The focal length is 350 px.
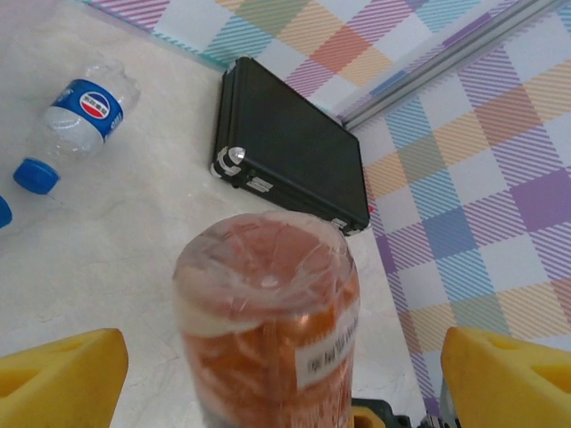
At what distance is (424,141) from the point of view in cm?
76.7

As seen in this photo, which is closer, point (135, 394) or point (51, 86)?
point (135, 394)

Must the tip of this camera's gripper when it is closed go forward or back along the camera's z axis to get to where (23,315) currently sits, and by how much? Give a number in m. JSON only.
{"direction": "forward", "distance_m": 0.191}

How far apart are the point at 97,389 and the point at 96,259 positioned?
29.2 cm

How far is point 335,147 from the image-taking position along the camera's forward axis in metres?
0.623

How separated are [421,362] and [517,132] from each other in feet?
1.621

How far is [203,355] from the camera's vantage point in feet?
0.289

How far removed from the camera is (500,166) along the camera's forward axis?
2.170 ft

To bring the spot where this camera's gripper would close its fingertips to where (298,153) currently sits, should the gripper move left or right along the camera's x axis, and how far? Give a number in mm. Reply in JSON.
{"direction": "right", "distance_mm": 27}

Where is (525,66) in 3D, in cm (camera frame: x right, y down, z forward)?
(45.5, -27.6, 64.3)

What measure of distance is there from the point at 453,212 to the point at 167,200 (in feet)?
1.874

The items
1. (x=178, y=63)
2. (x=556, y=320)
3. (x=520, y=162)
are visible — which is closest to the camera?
(x=178, y=63)

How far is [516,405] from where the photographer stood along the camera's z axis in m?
0.066

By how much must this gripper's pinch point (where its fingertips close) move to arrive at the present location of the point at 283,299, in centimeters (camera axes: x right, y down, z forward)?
(0.0, -1.4, -0.4)

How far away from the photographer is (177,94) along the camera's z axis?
1.624 ft

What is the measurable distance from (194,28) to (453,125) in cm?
53.7

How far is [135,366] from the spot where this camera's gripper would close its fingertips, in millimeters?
293

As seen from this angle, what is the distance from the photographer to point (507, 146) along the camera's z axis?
656 mm

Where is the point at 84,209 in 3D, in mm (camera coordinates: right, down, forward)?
(-196, -6, 348)

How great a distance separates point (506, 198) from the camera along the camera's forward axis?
0.651 metres

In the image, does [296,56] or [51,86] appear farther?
[296,56]

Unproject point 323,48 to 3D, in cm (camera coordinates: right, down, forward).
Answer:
(7.9, -30.7, 64.1)

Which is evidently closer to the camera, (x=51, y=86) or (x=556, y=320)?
(x=51, y=86)

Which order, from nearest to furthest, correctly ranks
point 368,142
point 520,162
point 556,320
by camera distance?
1. point 556,320
2. point 520,162
3. point 368,142

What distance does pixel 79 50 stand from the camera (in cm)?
41.1

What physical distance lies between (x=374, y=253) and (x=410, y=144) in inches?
10.65

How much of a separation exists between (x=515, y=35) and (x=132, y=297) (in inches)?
31.09
